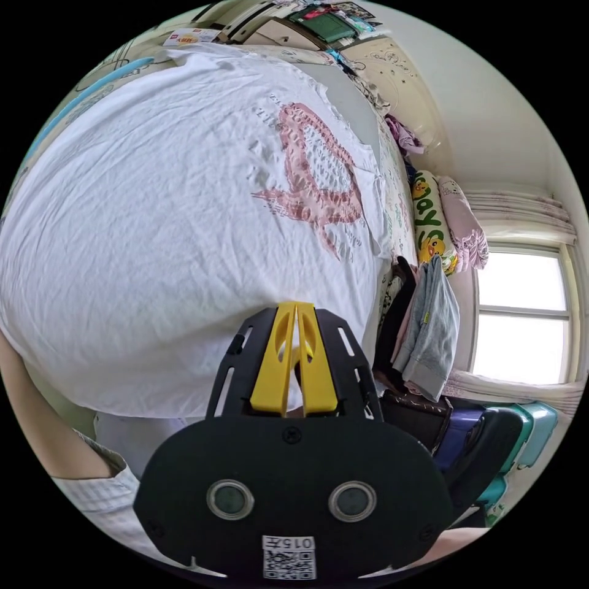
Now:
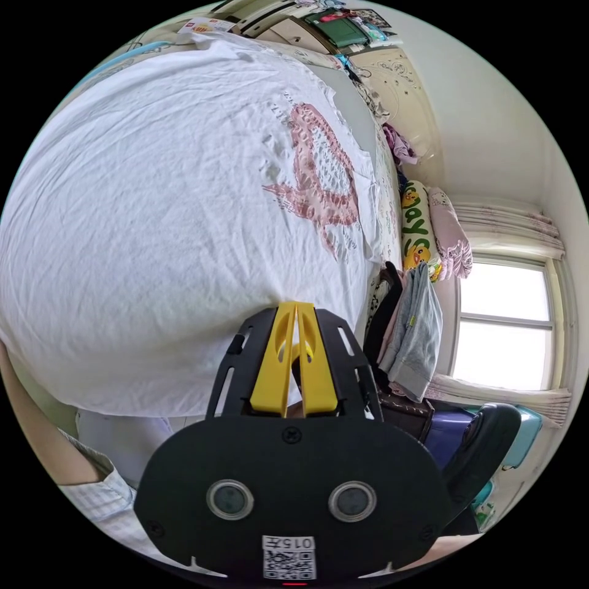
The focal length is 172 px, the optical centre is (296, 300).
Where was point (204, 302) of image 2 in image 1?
[199, 312]
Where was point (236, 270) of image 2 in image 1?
[228, 279]
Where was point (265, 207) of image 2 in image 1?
[255, 214]
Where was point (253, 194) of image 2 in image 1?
[241, 203]
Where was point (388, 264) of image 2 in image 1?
[400, 259]
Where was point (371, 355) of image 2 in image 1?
[384, 354]
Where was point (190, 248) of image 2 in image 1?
[181, 263]
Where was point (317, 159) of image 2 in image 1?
[311, 158]
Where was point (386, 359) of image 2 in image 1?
[400, 358]
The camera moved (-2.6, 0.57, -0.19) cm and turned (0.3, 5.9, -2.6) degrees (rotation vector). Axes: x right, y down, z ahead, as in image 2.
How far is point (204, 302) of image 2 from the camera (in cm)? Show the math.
In image 1: (199, 312)
Lens distortion: too large to triangulate
Depth ≈ 13.8 cm
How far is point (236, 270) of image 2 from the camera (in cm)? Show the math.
In image 1: (228, 279)
Lens distortion: small
Corrected for the turn = (228, 279) rotated by (-0.3, -5.9, 2.6) degrees = (208, 275)
Disparity in x = 208 − 236 = -28 px
Pixels from centre = 208 − 296 = -88 px
Depth = (focal length × move right − pixels from centre × move ahead) ÷ disparity = (172 × (-2.6) − (-88) × (-0.19)) ÷ (-28) = (-447.2 − 16.72) ÷ (-28) = -463.92 ÷ (-28) = 16.6 cm
